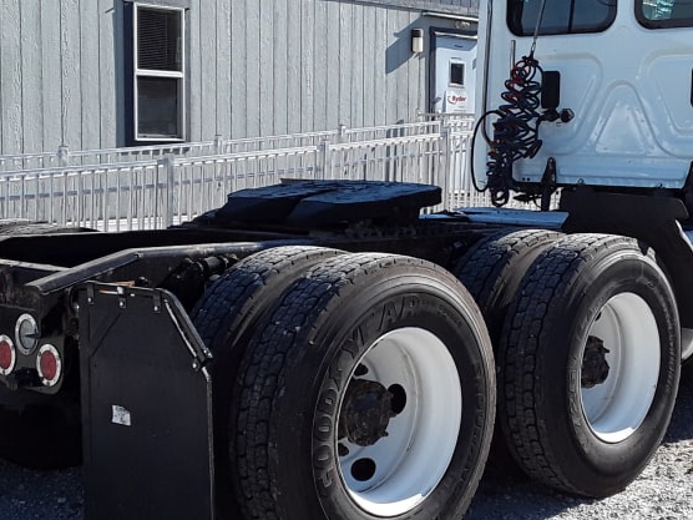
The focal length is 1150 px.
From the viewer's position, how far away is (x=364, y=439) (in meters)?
4.00

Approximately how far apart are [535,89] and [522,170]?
19.7 inches

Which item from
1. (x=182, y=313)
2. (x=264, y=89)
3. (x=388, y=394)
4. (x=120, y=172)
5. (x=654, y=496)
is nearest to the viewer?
(x=182, y=313)

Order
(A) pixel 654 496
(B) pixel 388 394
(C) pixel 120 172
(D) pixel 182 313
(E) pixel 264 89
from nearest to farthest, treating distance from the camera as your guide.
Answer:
(D) pixel 182 313 < (B) pixel 388 394 < (A) pixel 654 496 < (C) pixel 120 172 < (E) pixel 264 89

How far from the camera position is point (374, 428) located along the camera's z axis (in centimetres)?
401

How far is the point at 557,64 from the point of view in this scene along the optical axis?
6.64 m

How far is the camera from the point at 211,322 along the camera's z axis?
12.2ft

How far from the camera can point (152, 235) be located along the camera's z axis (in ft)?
17.8

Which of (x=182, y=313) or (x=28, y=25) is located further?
(x=28, y=25)

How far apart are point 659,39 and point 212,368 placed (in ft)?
12.1

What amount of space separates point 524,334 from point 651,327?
0.85 metres

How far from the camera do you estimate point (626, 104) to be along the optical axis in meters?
6.36

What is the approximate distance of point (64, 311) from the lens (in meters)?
4.02

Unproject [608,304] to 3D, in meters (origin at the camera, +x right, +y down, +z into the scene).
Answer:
(1.13, 0.19, 4.92)

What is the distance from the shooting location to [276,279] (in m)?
3.86

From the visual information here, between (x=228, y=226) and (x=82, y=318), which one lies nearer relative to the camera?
(x=82, y=318)

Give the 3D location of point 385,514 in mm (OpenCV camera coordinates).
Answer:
(134, 849, 3893)

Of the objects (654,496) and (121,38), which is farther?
(121,38)

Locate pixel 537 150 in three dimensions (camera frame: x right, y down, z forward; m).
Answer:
(1.13, -0.65, 6.74)

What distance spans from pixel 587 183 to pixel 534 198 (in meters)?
0.43

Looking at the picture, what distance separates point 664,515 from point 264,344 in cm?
201

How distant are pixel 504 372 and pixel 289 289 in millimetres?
1138

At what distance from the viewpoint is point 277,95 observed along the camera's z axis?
1471 cm
